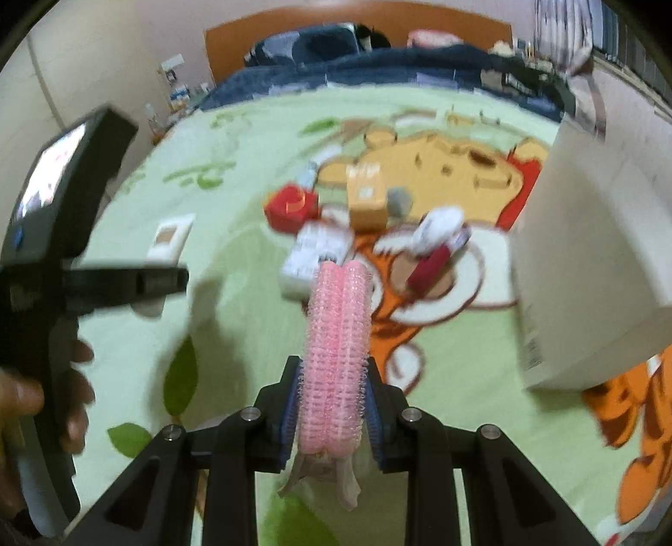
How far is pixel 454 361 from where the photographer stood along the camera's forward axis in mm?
224

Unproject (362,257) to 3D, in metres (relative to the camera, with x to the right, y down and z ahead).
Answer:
(0.031, -0.019, 0.311)

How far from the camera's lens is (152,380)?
0.782 ft

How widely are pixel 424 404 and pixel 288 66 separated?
1.591m

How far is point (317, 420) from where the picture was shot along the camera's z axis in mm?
97

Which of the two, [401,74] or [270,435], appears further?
[401,74]

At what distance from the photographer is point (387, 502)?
6.12 inches

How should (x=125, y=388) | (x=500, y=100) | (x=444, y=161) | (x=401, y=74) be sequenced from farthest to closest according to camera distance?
(x=401, y=74) → (x=500, y=100) → (x=444, y=161) → (x=125, y=388)

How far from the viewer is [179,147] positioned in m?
0.600

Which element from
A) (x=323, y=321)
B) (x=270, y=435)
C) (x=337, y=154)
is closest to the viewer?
(x=270, y=435)

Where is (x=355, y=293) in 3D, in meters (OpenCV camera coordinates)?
(0.009, 0.009, 0.123)

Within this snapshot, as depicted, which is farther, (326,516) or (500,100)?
(500,100)

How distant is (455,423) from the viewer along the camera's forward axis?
188 mm

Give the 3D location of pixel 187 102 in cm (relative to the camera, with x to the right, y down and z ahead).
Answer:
(-99.4, -119.3, 131.8)

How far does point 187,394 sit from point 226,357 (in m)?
0.063

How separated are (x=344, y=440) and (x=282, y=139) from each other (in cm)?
56.3

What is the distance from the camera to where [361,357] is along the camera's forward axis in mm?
111

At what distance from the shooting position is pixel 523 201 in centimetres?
33.5

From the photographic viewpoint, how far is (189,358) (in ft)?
0.829

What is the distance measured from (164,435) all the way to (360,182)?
32.6 cm

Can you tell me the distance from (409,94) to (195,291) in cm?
74.8

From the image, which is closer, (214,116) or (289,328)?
(289,328)
